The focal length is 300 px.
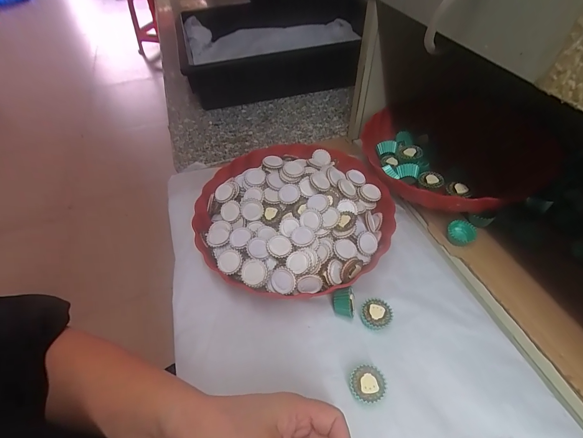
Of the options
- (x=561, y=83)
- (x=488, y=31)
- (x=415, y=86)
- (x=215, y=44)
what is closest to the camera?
(x=561, y=83)

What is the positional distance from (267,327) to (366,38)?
39.4 cm

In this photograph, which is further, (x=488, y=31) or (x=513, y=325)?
(x=513, y=325)

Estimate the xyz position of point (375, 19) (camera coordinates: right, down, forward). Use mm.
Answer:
(109, -259, 391)

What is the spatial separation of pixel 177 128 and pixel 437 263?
0.512 m

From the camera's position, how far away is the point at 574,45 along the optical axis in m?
0.197

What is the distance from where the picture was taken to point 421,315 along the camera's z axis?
1.080 ft

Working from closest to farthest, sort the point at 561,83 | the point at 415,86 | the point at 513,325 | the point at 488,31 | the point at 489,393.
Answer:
the point at 561,83, the point at 488,31, the point at 489,393, the point at 513,325, the point at 415,86

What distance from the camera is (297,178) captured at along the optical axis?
0.389 metres

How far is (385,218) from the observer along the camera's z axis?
377mm

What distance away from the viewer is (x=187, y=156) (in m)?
0.534

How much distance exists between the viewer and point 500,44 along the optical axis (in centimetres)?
24.4

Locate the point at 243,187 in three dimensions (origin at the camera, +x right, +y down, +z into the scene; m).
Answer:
(-0.063, -0.041, 0.391)

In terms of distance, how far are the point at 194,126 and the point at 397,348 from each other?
513mm

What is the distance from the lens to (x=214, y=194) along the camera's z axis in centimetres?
39.2

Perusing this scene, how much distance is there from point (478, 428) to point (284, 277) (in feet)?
0.707

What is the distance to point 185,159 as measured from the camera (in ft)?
1.732

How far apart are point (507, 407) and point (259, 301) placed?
0.834ft

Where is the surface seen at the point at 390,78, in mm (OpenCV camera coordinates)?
(149, -213, 457)

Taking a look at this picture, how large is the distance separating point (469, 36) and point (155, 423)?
16.16 inches

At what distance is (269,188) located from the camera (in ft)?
1.274

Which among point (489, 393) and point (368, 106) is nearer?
point (489, 393)

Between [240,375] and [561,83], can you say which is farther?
[240,375]
